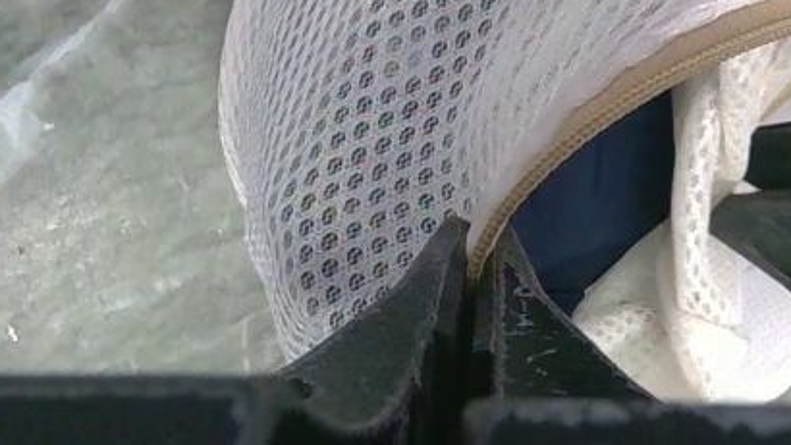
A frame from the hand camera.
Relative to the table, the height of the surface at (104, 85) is 0.0 inches.
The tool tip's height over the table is 4.3 inches.
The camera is 9.0 inches above the table.
